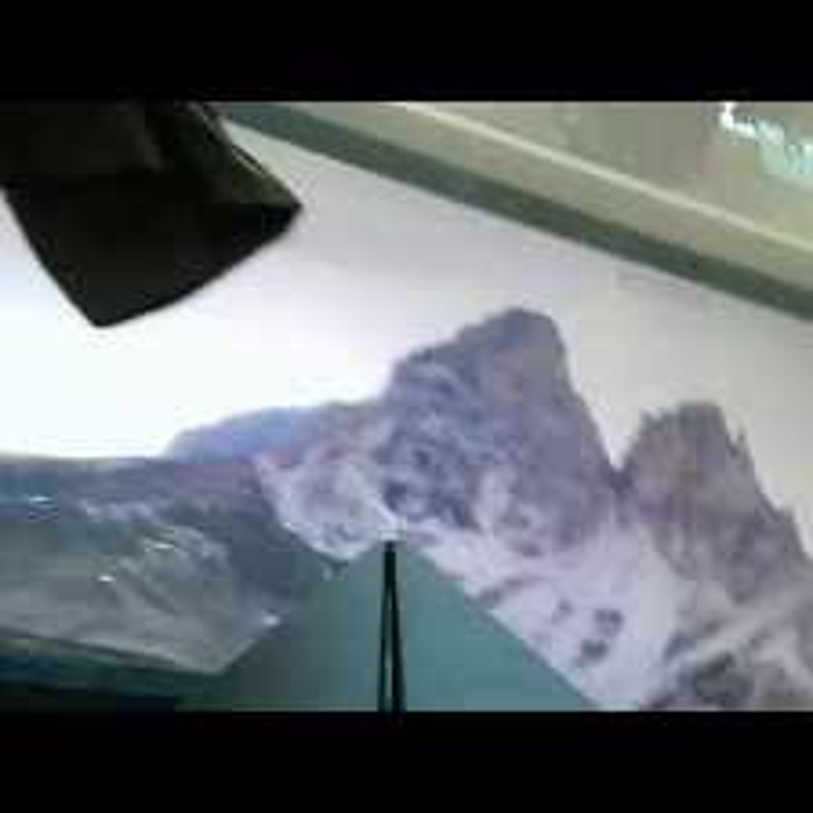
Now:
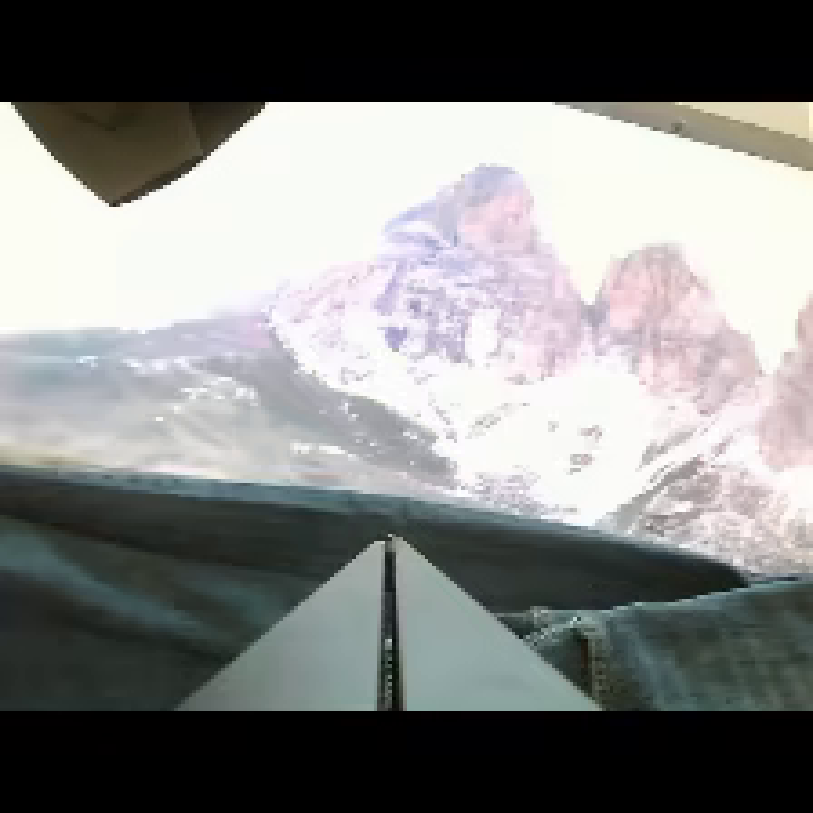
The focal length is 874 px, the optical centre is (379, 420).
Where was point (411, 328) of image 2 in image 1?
[414, 484]
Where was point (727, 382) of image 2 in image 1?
[765, 567]
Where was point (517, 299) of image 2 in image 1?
[536, 458]
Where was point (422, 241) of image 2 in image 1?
[437, 386]
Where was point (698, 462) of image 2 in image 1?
[729, 660]
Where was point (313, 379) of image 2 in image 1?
[295, 538]
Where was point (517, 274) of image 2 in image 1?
[538, 429]
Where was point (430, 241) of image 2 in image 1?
[445, 386]
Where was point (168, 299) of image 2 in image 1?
[140, 434]
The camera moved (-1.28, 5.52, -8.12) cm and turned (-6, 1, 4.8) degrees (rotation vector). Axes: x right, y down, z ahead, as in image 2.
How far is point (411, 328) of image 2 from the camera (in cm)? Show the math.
Same point in image 1: (414, 484)
Lens distortion: small
With the camera's turn undone = (414, 484) rotated by (6, -1, -4.8) degrees = (400, 390)
Disparity in y = 390 - 328 = 62 px
Pixels from centre = 390 - 420 = -30 px
Depth = (focal length * move down - pixels from centre * move ahead) / disparity = (874 * 5.52 - (-30) * (-8.12)) / 62 = (4824.48 - 243.6) / 62 = 4580.88 / 62 = 73.9 cm
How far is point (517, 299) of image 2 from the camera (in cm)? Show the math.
Same point in image 1: (536, 458)
Lens distortion: small
With the camera's turn undone = (536, 458) rotated by (6, -1, -4.8) degrees = (519, 354)
Disparity in y = 354 - 299 = 55 px
Pixels from centre = 354 - 420 = -66 px
Depth = (focal length * move down - pixels from centre * move ahead) / disparity = (874 * 5.52 - (-66) * (-8.12)) / 55 = (4824.48 - 535.92) / 55 = 4288.56 / 55 = 78.0 cm
